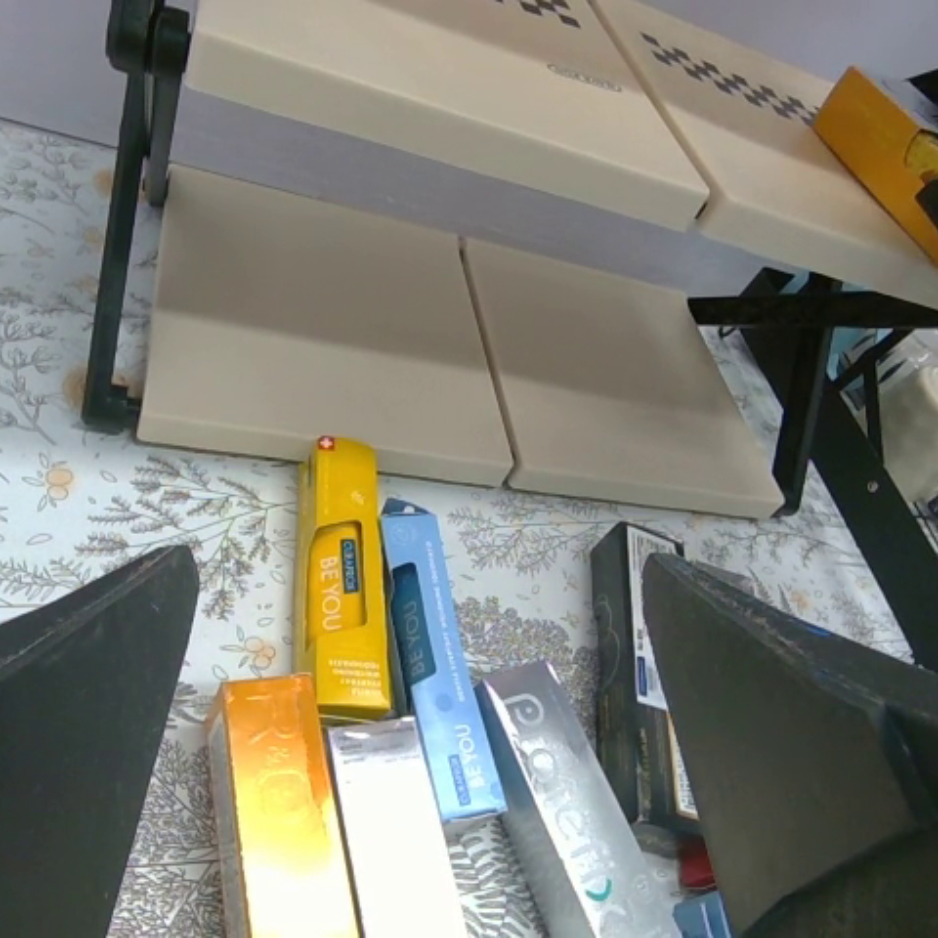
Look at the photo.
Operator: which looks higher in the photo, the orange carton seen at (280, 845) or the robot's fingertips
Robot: the robot's fingertips
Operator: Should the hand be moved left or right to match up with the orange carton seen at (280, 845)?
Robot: left
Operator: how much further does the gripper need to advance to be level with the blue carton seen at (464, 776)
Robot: about 3.5 cm
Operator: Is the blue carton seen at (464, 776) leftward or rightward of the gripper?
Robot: right
